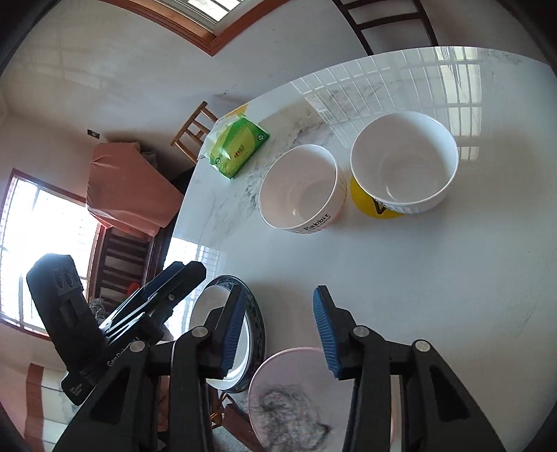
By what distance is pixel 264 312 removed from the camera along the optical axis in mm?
297

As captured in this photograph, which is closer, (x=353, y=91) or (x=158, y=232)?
(x=353, y=91)

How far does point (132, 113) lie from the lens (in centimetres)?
126.2

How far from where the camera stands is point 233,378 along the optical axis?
10.58 inches

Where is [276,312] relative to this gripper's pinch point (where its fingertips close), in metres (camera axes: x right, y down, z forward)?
(-0.003, 0.068, 0.154)

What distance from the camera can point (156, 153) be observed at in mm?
1916

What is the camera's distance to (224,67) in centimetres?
87.6

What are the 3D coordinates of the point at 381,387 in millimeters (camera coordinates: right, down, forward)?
(32, 47, 48)

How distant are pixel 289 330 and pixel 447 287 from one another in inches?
7.76

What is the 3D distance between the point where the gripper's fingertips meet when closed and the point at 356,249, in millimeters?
141

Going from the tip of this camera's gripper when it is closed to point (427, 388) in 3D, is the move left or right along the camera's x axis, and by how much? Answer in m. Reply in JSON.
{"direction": "right", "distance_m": 0.048}

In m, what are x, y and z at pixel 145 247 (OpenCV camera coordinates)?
(-1.667, 0.137, 2.341)

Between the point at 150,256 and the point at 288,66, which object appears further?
the point at 150,256

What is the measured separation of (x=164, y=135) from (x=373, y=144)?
1.96m

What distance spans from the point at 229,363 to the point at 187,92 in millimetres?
1521

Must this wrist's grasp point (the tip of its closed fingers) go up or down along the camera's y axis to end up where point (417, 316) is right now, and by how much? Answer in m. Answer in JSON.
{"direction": "down", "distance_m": 0.043}

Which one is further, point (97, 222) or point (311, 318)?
point (97, 222)

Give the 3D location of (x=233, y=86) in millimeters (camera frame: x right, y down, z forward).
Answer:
(-259, -879, 1012)

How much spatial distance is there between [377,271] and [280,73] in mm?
1108

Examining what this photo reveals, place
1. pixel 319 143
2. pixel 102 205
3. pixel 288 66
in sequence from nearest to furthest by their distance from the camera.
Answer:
pixel 319 143 < pixel 288 66 < pixel 102 205

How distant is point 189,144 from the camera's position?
1.49 m

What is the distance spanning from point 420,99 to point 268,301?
1.235ft

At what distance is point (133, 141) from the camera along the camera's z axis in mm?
1702

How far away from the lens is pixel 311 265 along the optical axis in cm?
27.1

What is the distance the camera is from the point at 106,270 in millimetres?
2007

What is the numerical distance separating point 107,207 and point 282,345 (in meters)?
2.21

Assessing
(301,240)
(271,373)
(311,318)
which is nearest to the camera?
(271,373)
